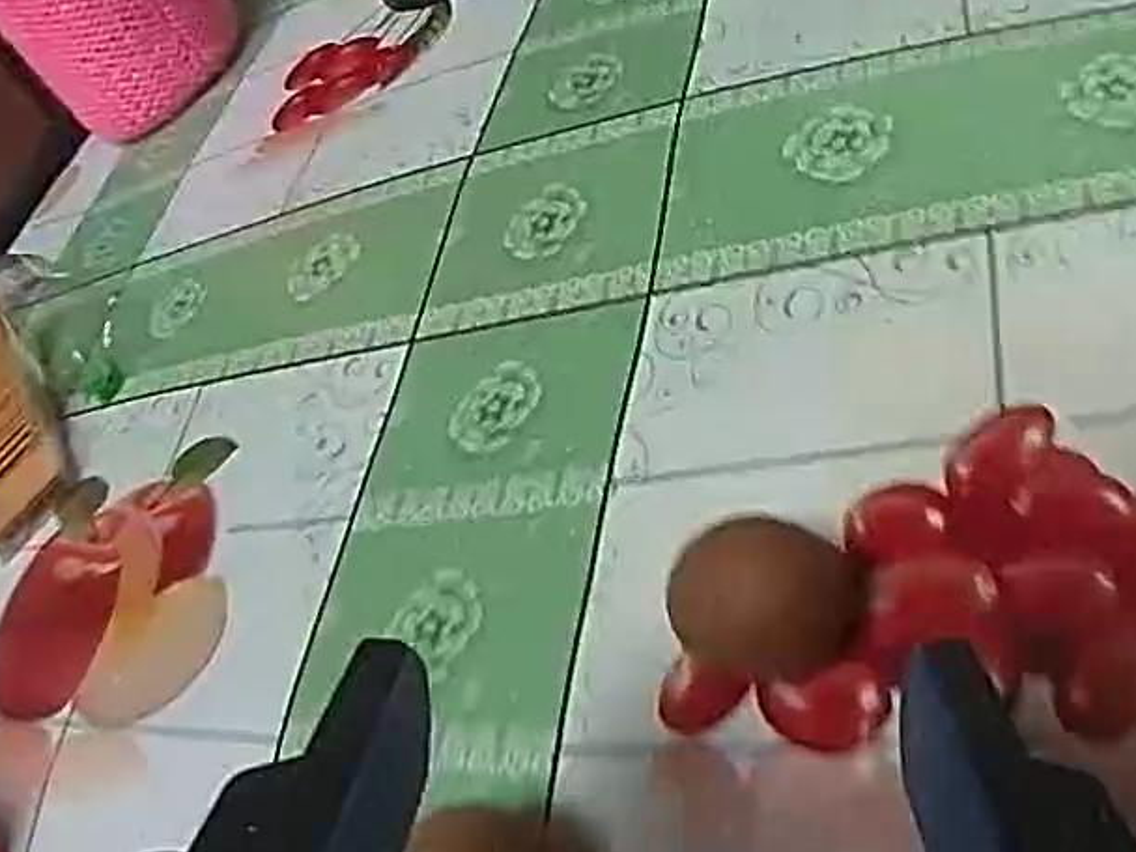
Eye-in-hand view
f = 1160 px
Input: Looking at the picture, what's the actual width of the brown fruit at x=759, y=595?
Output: Just about 0.026 m.
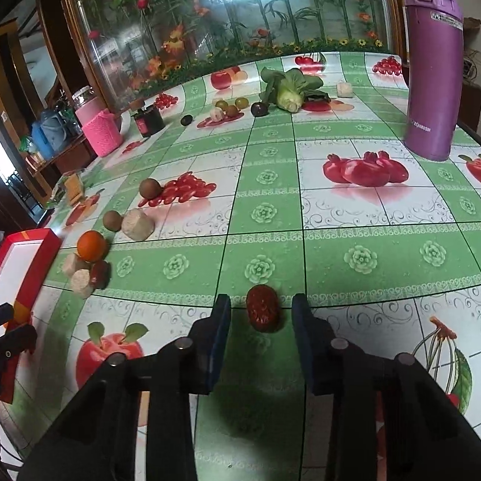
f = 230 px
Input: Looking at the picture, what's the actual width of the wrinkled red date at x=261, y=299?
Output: Just about 0.017 m.
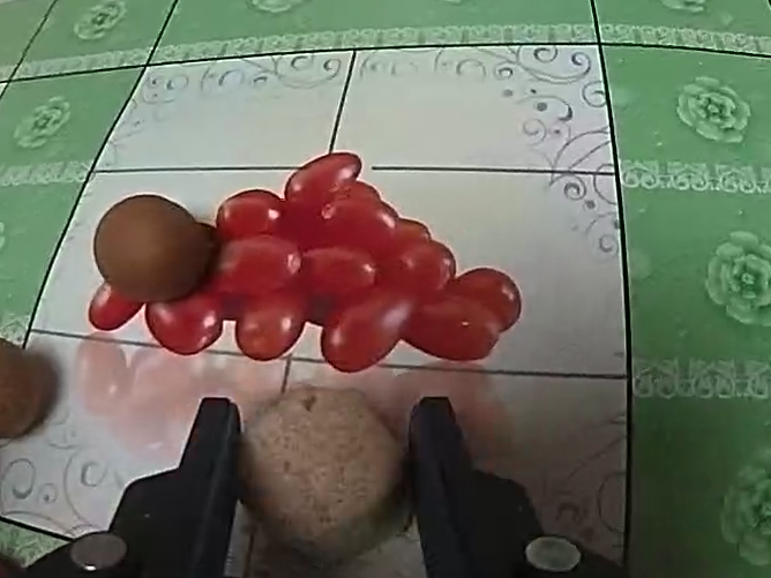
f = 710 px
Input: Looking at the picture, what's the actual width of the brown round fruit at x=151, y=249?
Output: Just about 0.026 m.
